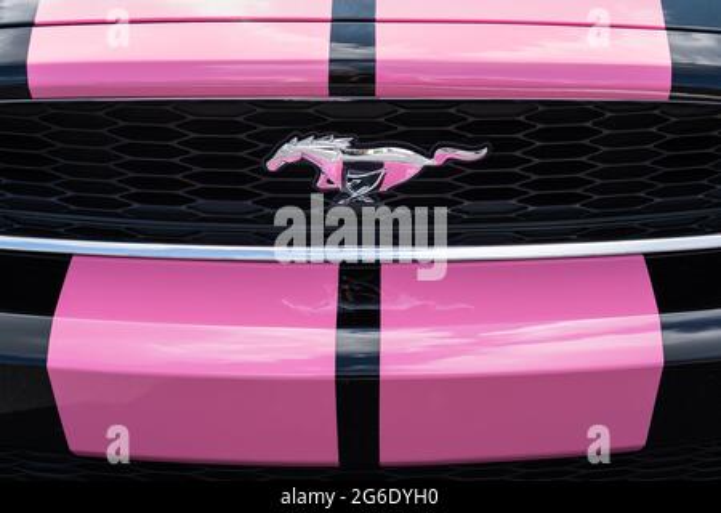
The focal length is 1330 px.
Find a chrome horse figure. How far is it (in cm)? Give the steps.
Pixel: (362, 164)
Edge pixels: (266, 164), (483, 157)
Apparent span = √((483 − 266)² + (164 − 157)²) = 217 px
Real span ≈ 19.5 cm
Depth = focal length × real span / apparent span = 1330 × 19.5 / 217 = 119.5 cm
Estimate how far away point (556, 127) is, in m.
1.210
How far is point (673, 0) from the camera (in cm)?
119.0
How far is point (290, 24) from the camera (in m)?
1.146
